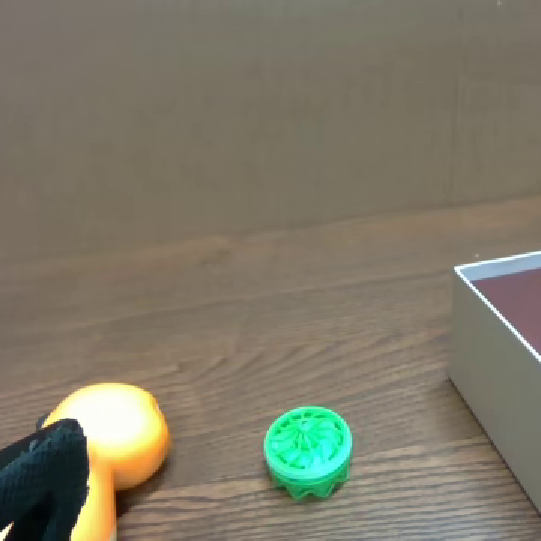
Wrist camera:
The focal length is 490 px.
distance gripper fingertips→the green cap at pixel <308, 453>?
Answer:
Distance is 0.192 m.
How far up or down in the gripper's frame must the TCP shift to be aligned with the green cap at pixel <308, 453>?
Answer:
It's 0.140 m down in the gripper's frame.
